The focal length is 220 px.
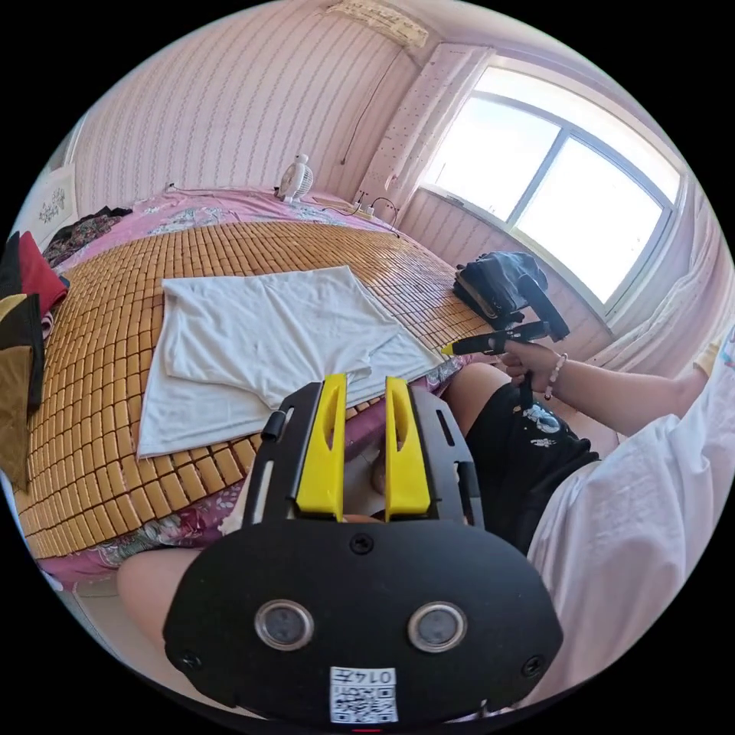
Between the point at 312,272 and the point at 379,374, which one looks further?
the point at 312,272

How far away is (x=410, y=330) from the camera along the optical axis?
482mm

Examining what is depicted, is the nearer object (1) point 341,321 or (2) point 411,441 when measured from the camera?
(2) point 411,441

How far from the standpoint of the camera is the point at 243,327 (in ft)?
1.028

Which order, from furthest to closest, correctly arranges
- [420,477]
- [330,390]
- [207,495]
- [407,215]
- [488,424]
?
[407,215]
[488,424]
[207,495]
[330,390]
[420,477]

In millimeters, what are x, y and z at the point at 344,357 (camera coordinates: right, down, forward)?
(-41, -30, 354)

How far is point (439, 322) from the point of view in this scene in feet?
1.869

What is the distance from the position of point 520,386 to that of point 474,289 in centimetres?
54.2

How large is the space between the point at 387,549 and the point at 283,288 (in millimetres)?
475

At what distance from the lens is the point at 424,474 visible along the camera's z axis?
69mm

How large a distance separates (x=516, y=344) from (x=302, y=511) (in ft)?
1.100

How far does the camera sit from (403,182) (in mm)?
1360

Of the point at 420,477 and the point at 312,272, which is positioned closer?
the point at 420,477

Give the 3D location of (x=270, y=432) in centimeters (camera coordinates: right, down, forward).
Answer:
(-4.0, 2.3, 7.9)

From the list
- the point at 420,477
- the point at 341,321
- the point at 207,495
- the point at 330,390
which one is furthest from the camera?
the point at 341,321

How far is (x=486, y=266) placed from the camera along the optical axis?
0.627 meters

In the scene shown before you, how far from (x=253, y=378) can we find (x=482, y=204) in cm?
208.7

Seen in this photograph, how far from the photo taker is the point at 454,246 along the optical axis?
147.8cm

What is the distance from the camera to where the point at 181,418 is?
19.5 cm

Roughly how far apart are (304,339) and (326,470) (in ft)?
1.000

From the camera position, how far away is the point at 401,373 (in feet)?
1.243

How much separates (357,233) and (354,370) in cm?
83.9

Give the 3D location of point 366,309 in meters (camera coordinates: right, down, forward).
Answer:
(-0.008, -0.145, 0.462)
